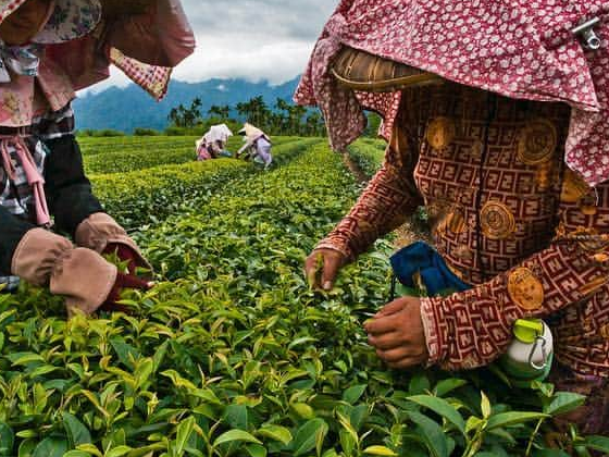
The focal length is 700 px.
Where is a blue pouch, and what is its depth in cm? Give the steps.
Position in the image: (423, 271)
Edge pixels: (389, 260), (469, 287)
Size in the image = √((469 − 389)² + (287 − 260)²) = 84 px
Real size ≈ 13.1 cm
Distance from the camera = focal length × real size / size in the image = 700 × 13.1 / 84 = 109.2 cm
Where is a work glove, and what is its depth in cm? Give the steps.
Position in the image: (66, 270)
Edge pixels: (15, 247), (120, 296)
Size in the image = √((120 − 15)² + (296 − 247)²) = 116 px
Real size ≈ 17.4 cm
Distance from the camera = focal length × real size / size in the image = 700 × 17.4 / 116 = 105.0 cm
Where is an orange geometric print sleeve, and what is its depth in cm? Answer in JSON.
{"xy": [567, 284], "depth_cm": 90.9}
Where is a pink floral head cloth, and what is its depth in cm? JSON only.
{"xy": [527, 9], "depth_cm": 80.8}
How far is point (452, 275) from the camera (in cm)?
103.2
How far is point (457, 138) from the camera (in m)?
1.063
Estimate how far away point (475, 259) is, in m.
1.054
